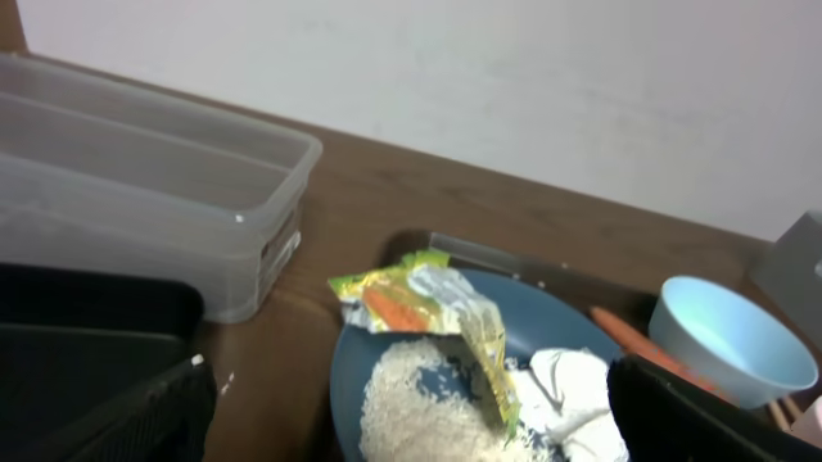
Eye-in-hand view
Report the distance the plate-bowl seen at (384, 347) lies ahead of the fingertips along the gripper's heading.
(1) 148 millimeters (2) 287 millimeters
1
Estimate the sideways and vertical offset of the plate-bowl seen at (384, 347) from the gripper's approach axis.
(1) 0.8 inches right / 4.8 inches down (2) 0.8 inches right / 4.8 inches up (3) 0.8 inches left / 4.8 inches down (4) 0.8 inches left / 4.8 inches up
3
